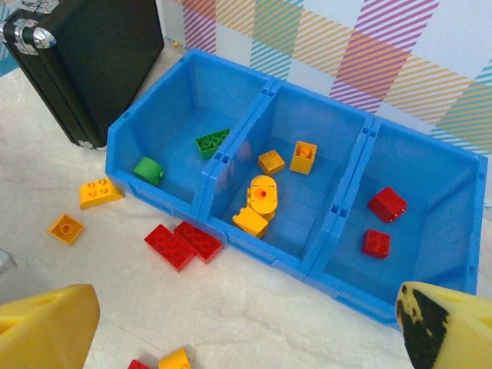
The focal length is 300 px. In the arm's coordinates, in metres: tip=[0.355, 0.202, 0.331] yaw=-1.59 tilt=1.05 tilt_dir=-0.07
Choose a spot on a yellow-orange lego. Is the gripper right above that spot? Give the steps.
Yellow-orange lego: at (65, 228)
Spot straight below the gripper: (223, 362)
Error right in the picture ≈ -0.227 m
Error up in the picture ≈ 0.160 m
Picture right, in the arm's axes = (cos(yaw), sin(yaw)) = (cos(-1.59), sin(-1.59)) = (-0.019, -1.000)
Picture up, in the arm's axes = (-sin(yaw), cos(yaw)) = (1.000, -0.019)
Move = error right × picture right + error up × picture up = -0.227 × (-0.019, -1.000) + 0.160 × (1.000, -0.019) = (0.164, 0.224) m
Target = tip + move = (0.355, 0.202) + (0.164, 0.224) = (0.519, 0.426) m
Distance to move = √(0.164² + 0.224²) = 0.278 m
Lined up (within 0.02 m)? 0.278 ≥ 0.02, so no
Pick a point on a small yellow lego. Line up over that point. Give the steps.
Small yellow lego: at (270, 161)
Spot straight below the gripper: (223, 362)
Error right in the picture ≈ 0.065 m
Error up in the picture ≈ 0.278 m
Picture right, in the arm's axes = (cos(yaw), sin(yaw)) = (cos(-1.59), sin(-1.59)) = (-0.019, -1.000)
Picture up, in the arm's axes = (-sin(yaw), cos(yaw)) = (1.000, -0.019)
Move = error right × picture right + error up × picture up = 0.065 × (-0.019, -1.000) + 0.278 × (1.000, -0.019) = (0.277, -0.070) m
Target = tip + move = (0.355, 0.202) + (0.277, -0.070) = (0.632, 0.132) m
Distance to move = √(0.277² + (-0.070)²) = 0.286 m
Lined up before moving (within 0.02 m)? 0.286 ≥ 0.02, so no
